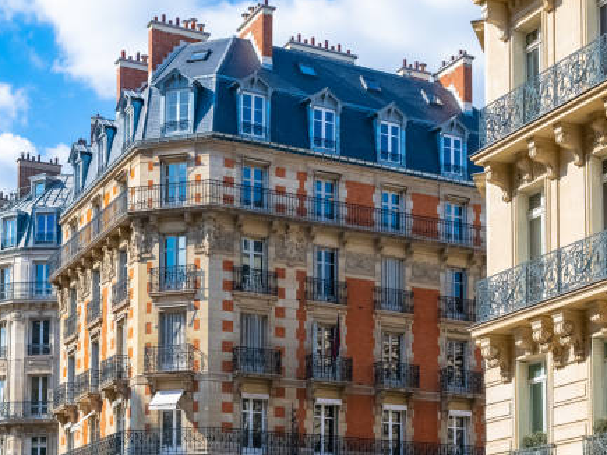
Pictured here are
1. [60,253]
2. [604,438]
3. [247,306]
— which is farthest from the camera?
[60,253]

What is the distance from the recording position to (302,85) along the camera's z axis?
4369 cm

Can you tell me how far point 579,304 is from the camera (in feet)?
61.3

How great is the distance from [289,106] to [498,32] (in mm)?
20490

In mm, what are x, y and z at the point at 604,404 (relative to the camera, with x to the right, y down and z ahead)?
(3954, 2316, 18499)

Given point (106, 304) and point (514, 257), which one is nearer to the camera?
point (514, 257)

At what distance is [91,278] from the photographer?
44285 millimetres

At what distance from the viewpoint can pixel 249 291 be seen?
130 ft

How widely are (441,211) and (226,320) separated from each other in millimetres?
8485

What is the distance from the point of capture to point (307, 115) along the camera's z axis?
42.3 m

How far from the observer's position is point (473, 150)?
45425mm

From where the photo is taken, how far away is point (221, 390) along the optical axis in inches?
1521

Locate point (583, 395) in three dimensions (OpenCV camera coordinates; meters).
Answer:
(3.74, 2.24, 18.79)

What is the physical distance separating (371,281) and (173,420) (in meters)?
7.50

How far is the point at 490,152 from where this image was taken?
69.4 ft

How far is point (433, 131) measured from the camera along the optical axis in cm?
4497

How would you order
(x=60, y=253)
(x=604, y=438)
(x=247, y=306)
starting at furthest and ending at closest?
1. (x=60, y=253)
2. (x=247, y=306)
3. (x=604, y=438)

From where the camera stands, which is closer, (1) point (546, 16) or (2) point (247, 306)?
(1) point (546, 16)

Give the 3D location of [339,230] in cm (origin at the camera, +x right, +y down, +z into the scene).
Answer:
(107, 10, 4139)

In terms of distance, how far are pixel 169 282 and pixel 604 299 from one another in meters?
22.8

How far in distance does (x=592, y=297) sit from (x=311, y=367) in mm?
22154

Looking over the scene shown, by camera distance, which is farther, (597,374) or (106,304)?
(106,304)

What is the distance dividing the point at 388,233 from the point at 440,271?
2.28m
